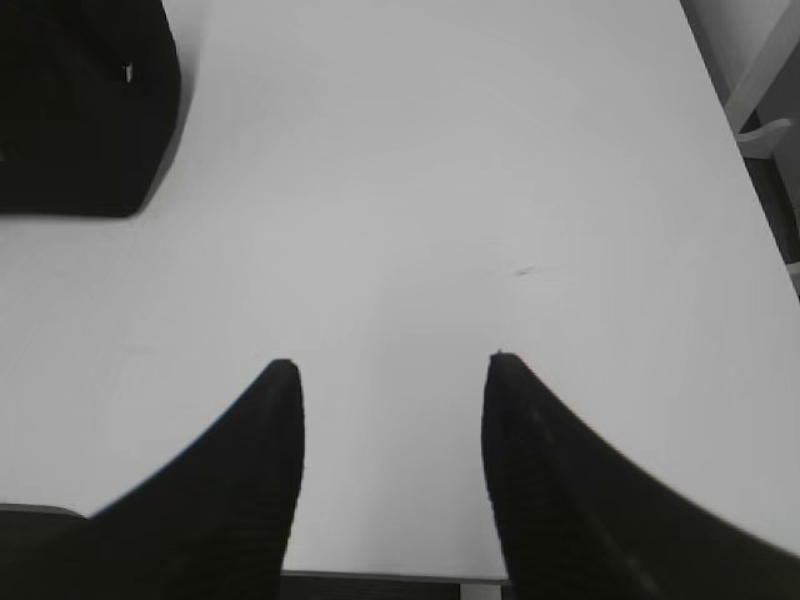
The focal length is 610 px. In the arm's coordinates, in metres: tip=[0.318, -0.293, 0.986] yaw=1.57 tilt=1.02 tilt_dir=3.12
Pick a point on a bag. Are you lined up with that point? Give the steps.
Bag: at (88, 114)
Where the gripper would land if lowered straight down: (381, 573)
Gap right in the image ≈ -0.169 m
Gap up in the image ≈ 0.235 m
Image right, in the arm's axes = (cos(yaw), sin(yaw)) = (cos(1.57), sin(1.57)) = (0.001, 1.000)
Image up, in the arm's axes = (-sin(yaw), cos(yaw)) = (-1.000, 0.001)
Move = gap right × image right + gap up × image up = -0.169 × (0.001, 1.000) + 0.235 × (-1.000, 0.001) = (-0.235, -0.169) m
Target = tip + move = (0.318, -0.293) + (-0.235, -0.169) = (0.083, -0.462) m
Length of the move = √((-0.235)² + (-0.169)²) = 0.289 m
Lined up (within 0.02 m)? 0.289 ≥ 0.02, so no
